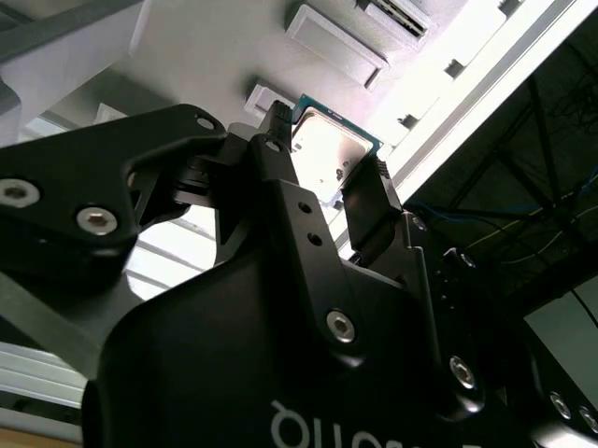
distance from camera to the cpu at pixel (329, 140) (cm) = 14.8
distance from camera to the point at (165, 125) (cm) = 9.8
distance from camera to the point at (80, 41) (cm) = 13.9
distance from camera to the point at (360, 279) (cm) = 9.1
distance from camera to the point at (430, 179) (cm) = 123.7
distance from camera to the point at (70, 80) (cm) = 14.5
